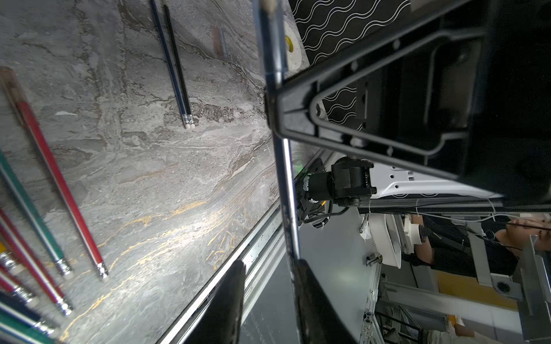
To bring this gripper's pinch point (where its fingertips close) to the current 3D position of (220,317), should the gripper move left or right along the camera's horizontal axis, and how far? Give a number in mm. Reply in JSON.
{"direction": "left", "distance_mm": 16}

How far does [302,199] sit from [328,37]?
47.6 cm

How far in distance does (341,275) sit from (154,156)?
549 mm

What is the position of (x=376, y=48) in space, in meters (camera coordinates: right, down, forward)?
(0.038, -0.038, 0.069)

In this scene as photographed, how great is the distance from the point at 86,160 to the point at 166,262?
0.437 feet

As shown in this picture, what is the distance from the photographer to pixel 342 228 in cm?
58.8

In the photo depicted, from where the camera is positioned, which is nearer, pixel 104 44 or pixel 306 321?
pixel 306 321

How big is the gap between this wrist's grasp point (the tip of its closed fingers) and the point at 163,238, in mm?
190

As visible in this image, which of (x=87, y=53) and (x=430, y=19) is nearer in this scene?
(x=430, y=19)

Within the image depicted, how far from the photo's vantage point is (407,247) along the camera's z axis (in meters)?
1.134

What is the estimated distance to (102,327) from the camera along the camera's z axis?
182mm

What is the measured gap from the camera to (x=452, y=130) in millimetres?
80

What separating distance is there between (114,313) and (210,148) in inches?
7.98

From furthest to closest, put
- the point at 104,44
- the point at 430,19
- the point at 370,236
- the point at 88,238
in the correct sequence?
the point at 370,236 > the point at 104,44 > the point at 88,238 > the point at 430,19

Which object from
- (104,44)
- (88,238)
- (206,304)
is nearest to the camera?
(88,238)

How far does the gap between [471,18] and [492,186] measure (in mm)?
63

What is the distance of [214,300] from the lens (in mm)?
69

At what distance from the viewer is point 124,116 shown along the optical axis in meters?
0.220

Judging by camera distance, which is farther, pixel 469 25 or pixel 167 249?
pixel 167 249

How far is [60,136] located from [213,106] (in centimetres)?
17.9

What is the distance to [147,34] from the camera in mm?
252

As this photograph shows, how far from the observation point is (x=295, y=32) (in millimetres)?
546

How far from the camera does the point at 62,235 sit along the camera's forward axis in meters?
0.172

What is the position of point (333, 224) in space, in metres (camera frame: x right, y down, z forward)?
(0.180, 0.163, 0.549)

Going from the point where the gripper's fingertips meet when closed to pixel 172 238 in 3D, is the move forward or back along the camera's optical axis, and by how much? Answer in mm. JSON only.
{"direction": "forward", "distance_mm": 143}

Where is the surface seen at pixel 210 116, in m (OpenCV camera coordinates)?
(-0.096, -0.069, 0.305)

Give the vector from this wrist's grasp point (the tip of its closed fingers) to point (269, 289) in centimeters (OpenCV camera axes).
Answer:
(-0.2, 15.8, 24.2)
